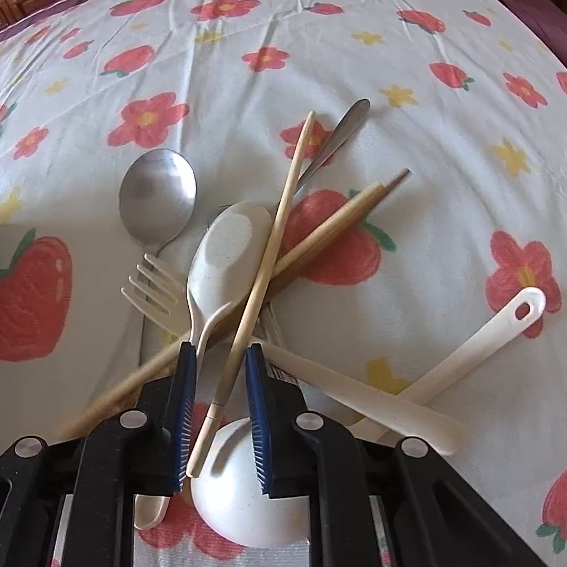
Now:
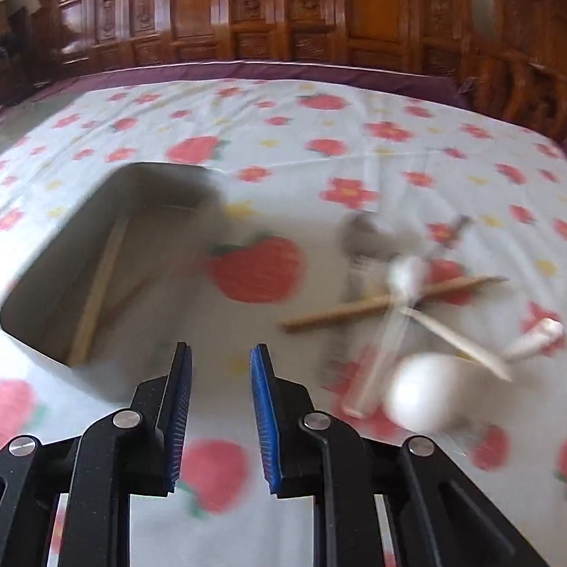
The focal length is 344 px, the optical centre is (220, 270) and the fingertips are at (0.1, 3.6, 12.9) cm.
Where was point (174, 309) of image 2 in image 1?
out of view
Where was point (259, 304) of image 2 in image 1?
[26, 362]
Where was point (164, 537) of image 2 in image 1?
out of view
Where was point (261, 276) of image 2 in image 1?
[25, 313]
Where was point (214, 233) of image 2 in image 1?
out of view
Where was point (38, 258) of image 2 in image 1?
out of view
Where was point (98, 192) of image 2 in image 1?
out of view
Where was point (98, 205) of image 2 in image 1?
out of view
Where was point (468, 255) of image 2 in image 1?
[361, 166]
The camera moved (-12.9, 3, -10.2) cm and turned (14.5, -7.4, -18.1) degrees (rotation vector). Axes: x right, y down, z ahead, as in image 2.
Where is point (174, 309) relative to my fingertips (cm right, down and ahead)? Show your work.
Match in image 1: out of view, so can't triangulate
Estimated depth ≈ 25.0 cm
Right of the camera = (x − centre x) × depth / focal length = (174 − 220) × 25.0 / 344 = -3.3 cm
Down from the camera = (y − centre y) × depth / focal length = (309 − 270) × 25.0 / 344 = 2.8 cm
From the fingertips = (right, down, depth) − fingertips = (-3.3, 2.8, 25.0) − (0.1, 3.6, 12.9) = (-3.4, -0.8, 12.1) cm
Between the fingers? no
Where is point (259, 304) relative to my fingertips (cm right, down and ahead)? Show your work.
Match in image 1: (26, 362)
Lens distortion: too large to triangulate
Estimated depth ≈ 25.9 cm
Right of the camera = (x − centre x) × depth / focal length = (259 − 220) × 25.9 / 344 = 2.9 cm
Down from the camera = (y − centre y) × depth / focal length = (304 − 270) × 25.9 / 344 = 2.6 cm
From the fingertips = (right, down, depth) − fingertips = (2.9, 2.6, 25.9) − (0.1, 3.6, 12.9) = (2.8, -1.0, 13.0) cm
Between the fingers? no
